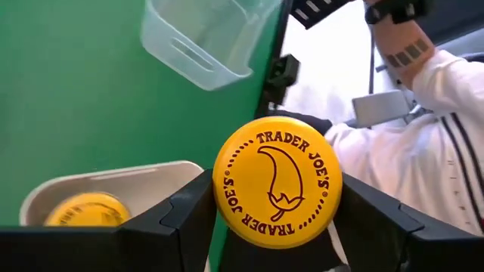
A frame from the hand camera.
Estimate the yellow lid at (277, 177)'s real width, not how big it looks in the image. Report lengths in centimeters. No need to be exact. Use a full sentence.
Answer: The real-world width of the yellow lid at (277, 177) is close to 4 centimeters.
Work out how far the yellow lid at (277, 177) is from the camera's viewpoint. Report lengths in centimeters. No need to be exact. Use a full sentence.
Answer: The distance from the camera to the yellow lid at (277, 177) is 9 centimeters.
